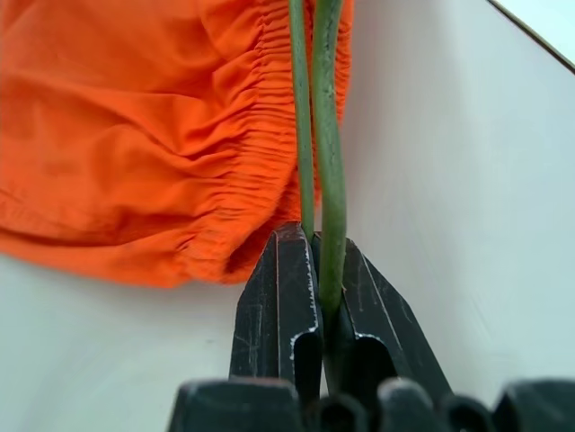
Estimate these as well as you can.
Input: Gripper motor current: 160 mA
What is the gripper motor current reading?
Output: 160 mA
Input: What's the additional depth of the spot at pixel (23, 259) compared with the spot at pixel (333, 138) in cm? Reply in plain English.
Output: 9.2 centimeters, approximately.
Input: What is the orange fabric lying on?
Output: The orange fabric is lying on a smooth white surface.
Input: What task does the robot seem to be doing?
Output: It seems to be handling or moving a garment, with its jaws close to the garment's edge.
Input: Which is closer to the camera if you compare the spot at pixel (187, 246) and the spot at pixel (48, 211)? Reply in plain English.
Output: Pretty sure it's the spot at pixel (187, 246).
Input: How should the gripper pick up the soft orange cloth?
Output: Pinch a fold of its gathered edge gently and lift slowly so the cloth doesn't snag or slip.
